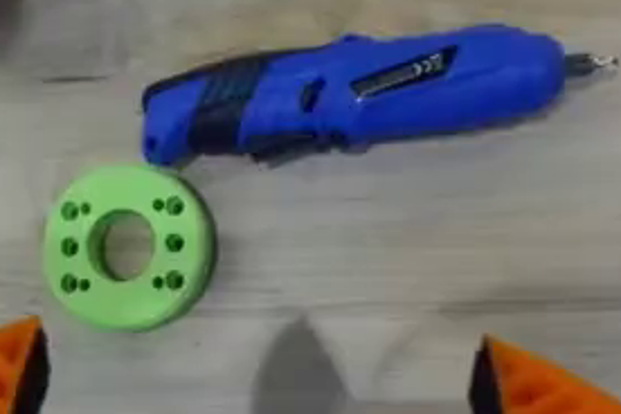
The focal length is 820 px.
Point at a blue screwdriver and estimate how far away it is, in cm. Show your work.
Location: (354, 93)
Endpoints: (144, 126), (583, 53)
Apparent size = sqrt((583 - 144)^2 + (126 - 53)^2) = 445 px
True size ≈ 21.5 cm
Distance = focal length * true size / apparent size = 820 * 21.5 / 445 = 39.6 cm
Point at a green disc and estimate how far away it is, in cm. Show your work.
Location: (136, 304)
Endpoints: (43, 248), (212, 248)
Apparent size = 212 - 43 = 169 px
True size ≈ 9.1 cm
Distance = focal length * true size / apparent size = 820 * 9.1 / 169 = 44.2 cm
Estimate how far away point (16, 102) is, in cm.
46.7
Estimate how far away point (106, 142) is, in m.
0.45
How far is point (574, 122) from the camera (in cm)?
40.2
